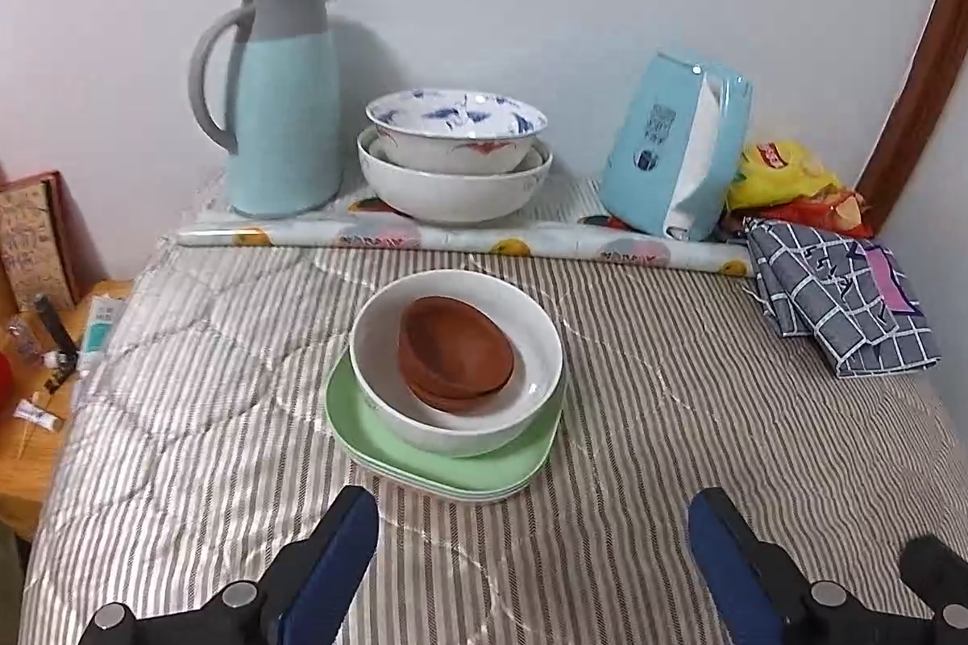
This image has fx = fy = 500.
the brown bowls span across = 7.2 centimeters
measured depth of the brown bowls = 29.6 centimeters
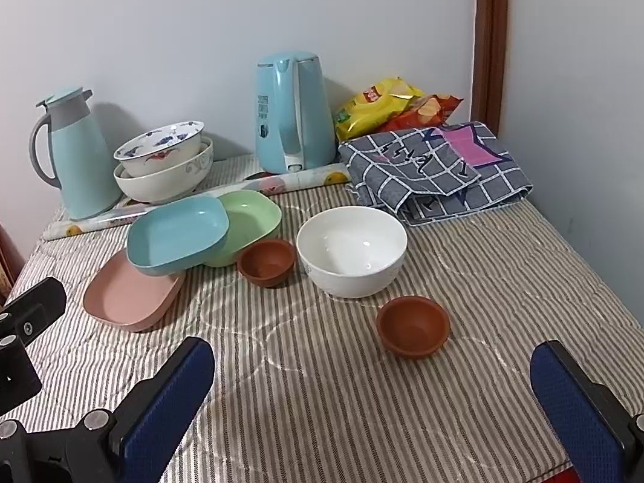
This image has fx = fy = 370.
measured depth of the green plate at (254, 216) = 54.6 centimeters
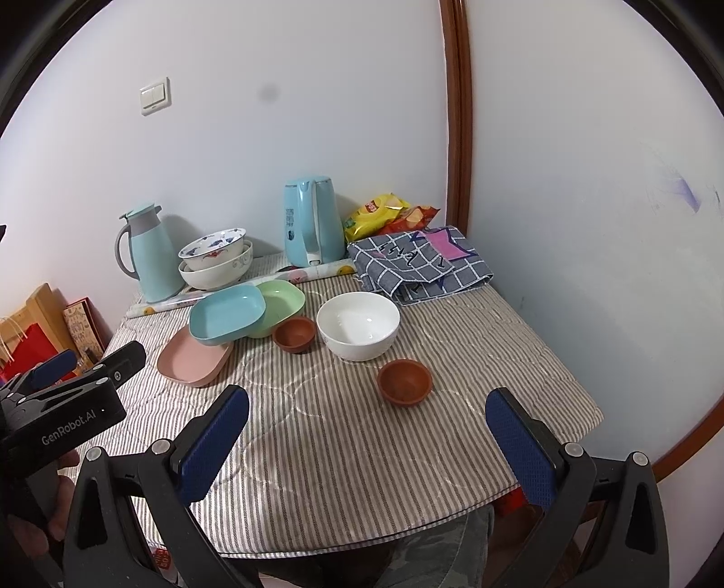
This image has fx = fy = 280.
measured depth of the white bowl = 45.2 centimeters
